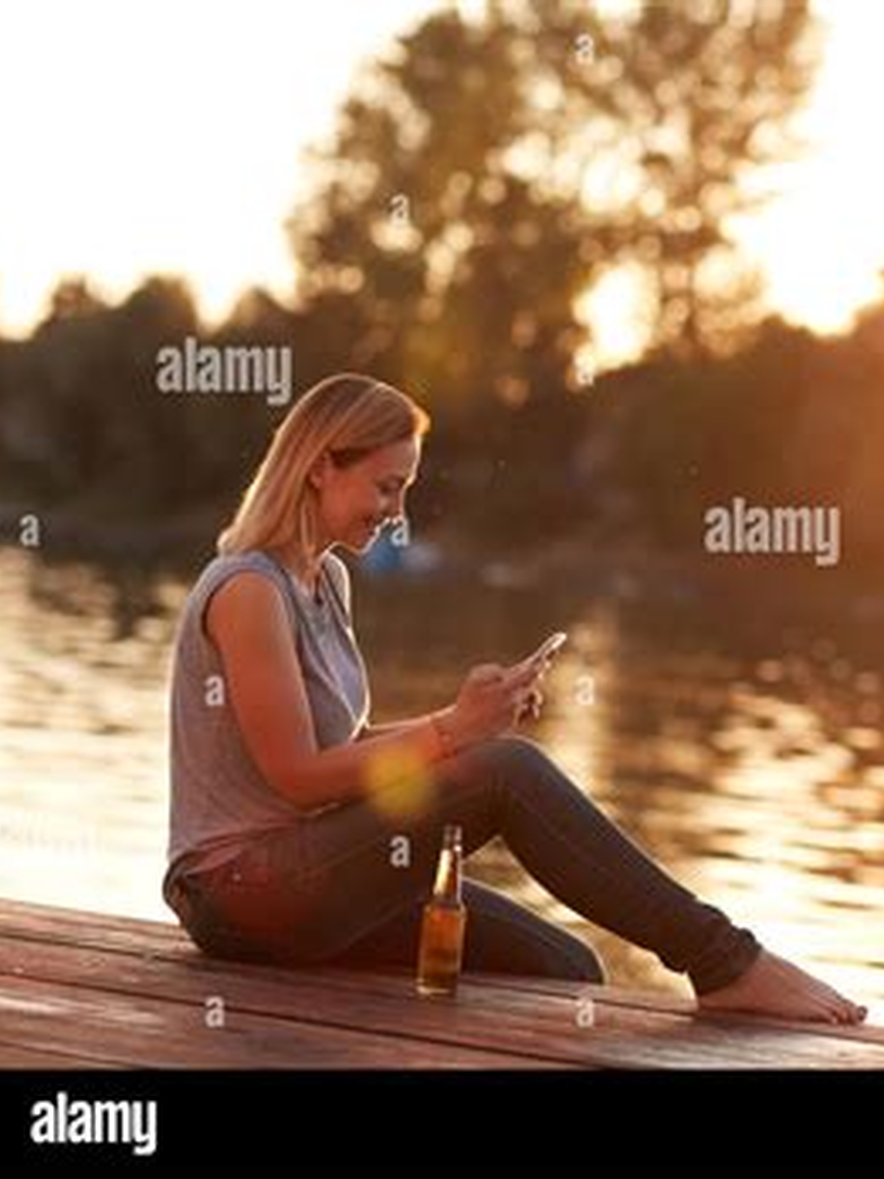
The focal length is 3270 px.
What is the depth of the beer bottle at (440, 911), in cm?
710.2
